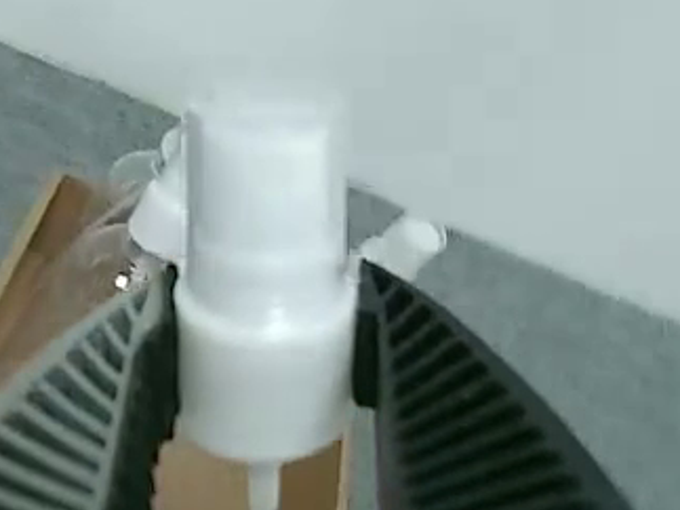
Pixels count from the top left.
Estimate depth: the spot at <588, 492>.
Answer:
3.6 inches.
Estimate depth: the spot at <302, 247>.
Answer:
4.7 inches.
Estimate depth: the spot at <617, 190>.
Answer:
25.9 inches.
